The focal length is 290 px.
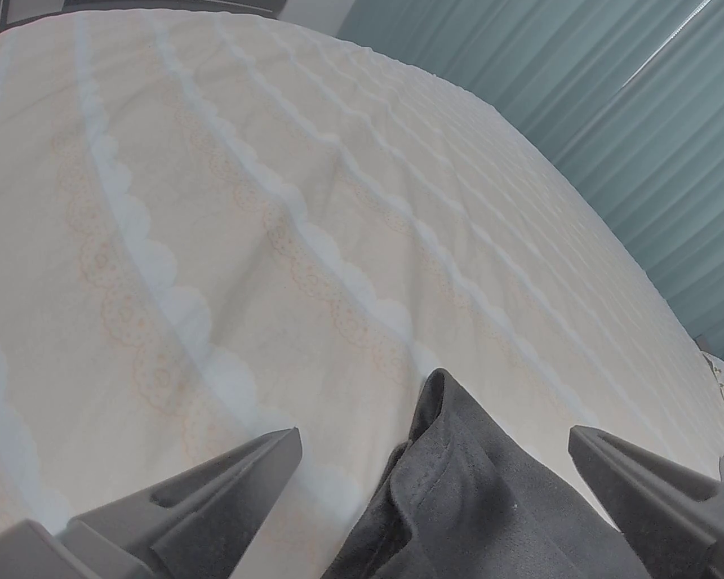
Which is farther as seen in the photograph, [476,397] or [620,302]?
[620,302]

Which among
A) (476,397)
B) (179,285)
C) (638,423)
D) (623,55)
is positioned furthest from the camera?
(623,55)

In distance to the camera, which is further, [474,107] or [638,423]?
[474,107]

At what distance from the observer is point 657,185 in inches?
34.74

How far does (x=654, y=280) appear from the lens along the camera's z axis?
3.382ft

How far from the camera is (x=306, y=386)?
114 millimetres

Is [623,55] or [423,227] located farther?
[623,55]

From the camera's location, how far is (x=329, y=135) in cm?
23.2

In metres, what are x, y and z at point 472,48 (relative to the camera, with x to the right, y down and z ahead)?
(0.525, -1.318, 1.224)

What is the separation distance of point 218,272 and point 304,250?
0.145ft

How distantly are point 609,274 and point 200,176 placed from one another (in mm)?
619

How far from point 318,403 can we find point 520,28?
1.822 meters

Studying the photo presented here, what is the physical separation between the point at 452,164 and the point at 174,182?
28.9cm

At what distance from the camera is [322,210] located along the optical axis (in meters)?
0.174

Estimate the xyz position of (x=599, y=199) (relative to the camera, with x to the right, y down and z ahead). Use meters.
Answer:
(1.150, -0.462, 1.104)

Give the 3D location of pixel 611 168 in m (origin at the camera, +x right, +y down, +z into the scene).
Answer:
(1.163, -0.606, 1.012)

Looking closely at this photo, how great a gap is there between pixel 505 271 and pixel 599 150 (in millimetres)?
1427

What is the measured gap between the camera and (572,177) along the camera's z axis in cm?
115.9

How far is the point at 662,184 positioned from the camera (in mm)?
865

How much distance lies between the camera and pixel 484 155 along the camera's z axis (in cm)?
42.0

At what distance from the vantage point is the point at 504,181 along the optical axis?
391mm

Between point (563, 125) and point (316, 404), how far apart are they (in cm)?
162.8

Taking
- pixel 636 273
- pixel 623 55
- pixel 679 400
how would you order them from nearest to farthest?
pixel 679 400 → pixel 636 273 → pixel 623 55
